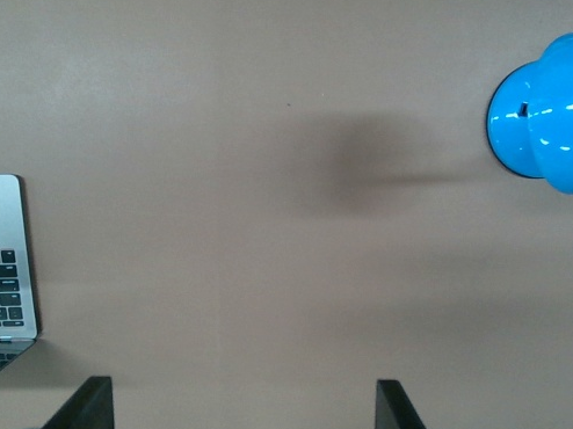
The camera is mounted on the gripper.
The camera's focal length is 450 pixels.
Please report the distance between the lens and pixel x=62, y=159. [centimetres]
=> Around 53.7cm
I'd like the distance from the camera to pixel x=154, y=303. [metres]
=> Around 0.567m
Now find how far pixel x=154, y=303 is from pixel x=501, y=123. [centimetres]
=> Around 47.7cm
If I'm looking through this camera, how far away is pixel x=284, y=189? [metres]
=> Around 0.553m
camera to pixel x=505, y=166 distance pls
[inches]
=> Around 22.0in
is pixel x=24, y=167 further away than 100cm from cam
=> No
